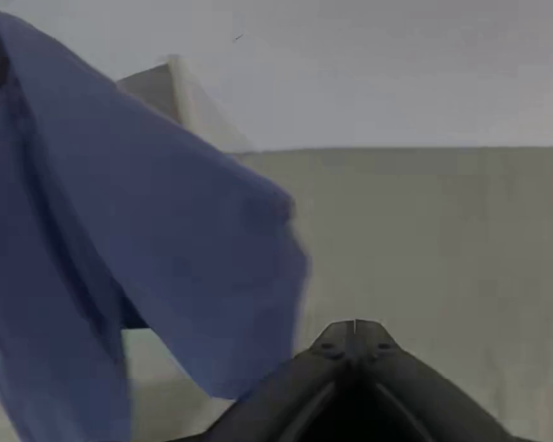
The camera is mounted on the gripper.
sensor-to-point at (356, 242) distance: 27.0 inches
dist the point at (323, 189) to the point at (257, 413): 33.4 inches
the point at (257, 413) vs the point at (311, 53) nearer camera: The point at (257, 413)
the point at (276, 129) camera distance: 46.8 inches
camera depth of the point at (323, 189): 35.6 inches
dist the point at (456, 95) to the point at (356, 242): 22.4 inches
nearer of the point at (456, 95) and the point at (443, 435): The point at (443, 435)
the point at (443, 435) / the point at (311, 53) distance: 42.9 inches
